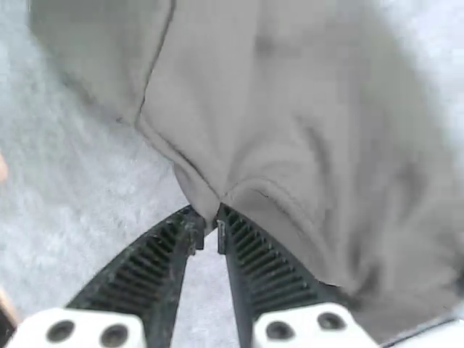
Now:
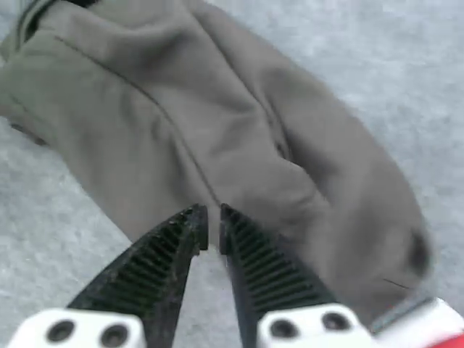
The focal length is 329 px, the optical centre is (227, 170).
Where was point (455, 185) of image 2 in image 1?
out of view
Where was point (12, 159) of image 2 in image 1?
[86, 133]
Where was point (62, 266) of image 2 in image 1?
[116, 244]
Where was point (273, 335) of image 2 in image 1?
on the gripper
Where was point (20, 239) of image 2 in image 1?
[79, 213]
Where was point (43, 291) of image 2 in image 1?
[91, 266]
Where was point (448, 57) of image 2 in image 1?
out of view
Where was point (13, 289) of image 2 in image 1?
[61, 261]
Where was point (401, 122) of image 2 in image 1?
out of view
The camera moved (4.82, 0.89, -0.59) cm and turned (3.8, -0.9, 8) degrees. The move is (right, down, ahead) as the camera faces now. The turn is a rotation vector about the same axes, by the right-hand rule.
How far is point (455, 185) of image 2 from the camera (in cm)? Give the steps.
Same point in image 1: out of view, so can't triangulate
Estimated depth: about 21.3 cm
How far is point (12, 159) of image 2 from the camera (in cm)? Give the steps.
Same point in image 1: (86, 133)
Lens distortion: small
With the camera's turn undone = (86, 133) rotated by (-3.8, 0.9, -8) degrees = (90, 174)
Disparity in x = 90 - 12 = 78 px
Pixels from centre = 90 - 227 = -137 px
Depth = (focal length * move right - pixels from centre * move ahead) / disparity = (329 * 4.82 - (-137) * (-0.59)) / 78 = (1585.78 - 80.83) / 78 = 1504.95 / 78 = 19.3 cm
